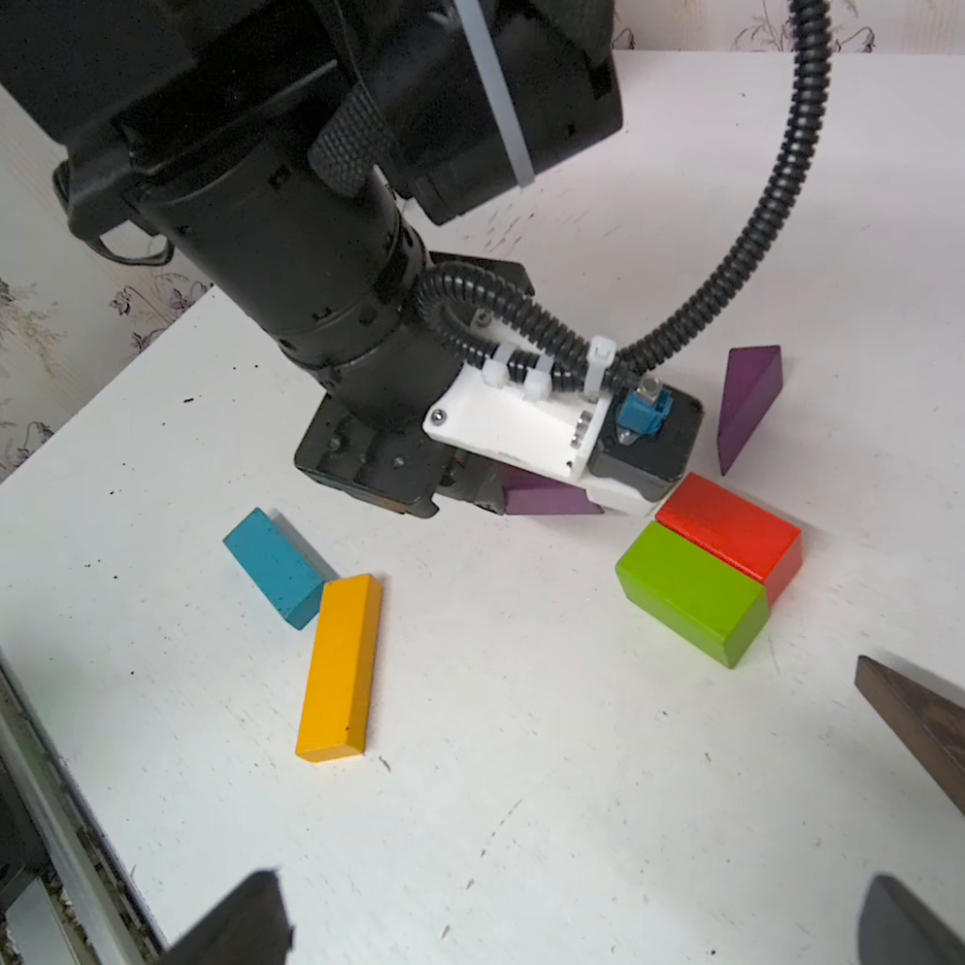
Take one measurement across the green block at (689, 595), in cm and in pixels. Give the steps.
Actual size ≈ 3.4 cm
Opposite edges: (669, 626), (715, 558)
Size in pixels = √((715 - 669)² + (626 - 558)²) = 82 px
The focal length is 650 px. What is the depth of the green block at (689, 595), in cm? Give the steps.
Distance = focal length · actual size / size in pixels = 650 · 3.4 / 82 = 27.0 cm
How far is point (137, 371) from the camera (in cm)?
58.9
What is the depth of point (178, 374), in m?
0.564
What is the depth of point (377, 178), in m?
0.188
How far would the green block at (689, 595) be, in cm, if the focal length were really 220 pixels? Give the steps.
Distance = focal length · actual size / size in pixels = 220 · 3.4 / 82 = 9.1 cm
